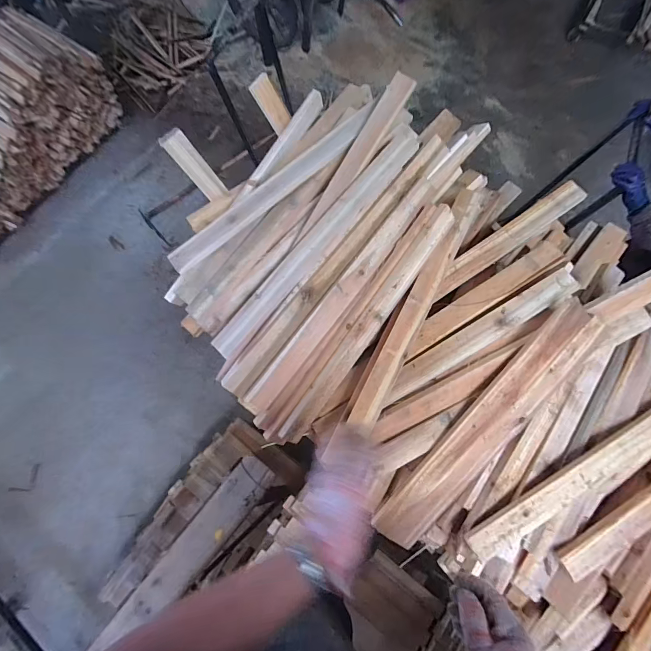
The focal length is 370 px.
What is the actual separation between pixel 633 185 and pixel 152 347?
247.5 cm

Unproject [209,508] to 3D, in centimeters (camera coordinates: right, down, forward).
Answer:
(-46.1, 72.9, 147.8)

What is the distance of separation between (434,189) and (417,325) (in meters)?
0.253

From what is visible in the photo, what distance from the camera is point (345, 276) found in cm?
65.1

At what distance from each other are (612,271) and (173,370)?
220.1 cm

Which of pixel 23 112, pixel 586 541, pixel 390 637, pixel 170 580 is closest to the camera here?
pixel 586 541

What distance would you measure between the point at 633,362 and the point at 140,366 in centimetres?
243.5

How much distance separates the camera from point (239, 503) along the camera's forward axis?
1423mm

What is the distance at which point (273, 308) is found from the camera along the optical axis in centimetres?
65.4

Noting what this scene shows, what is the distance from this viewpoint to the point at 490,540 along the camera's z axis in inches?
22.46

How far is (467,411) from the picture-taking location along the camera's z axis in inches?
24.09

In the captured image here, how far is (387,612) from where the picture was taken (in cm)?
109.2

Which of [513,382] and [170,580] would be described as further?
[170,580]

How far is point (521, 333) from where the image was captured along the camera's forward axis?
60.8 cm

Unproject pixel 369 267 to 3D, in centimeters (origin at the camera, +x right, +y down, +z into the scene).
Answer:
(7.8, -10.2, 65.1)

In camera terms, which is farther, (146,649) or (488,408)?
(488,408)

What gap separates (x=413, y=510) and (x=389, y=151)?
0.617 meters

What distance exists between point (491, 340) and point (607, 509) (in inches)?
13.23

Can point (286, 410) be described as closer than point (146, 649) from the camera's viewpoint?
No

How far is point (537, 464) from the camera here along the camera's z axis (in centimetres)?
61.3

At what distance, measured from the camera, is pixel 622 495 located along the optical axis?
619 millimetres

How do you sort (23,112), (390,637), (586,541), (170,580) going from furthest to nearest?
(23,112) > (170,580) > (390,637) > (586,541)

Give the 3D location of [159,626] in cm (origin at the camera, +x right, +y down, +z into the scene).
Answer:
(-13.2, 23.9, 29.5)
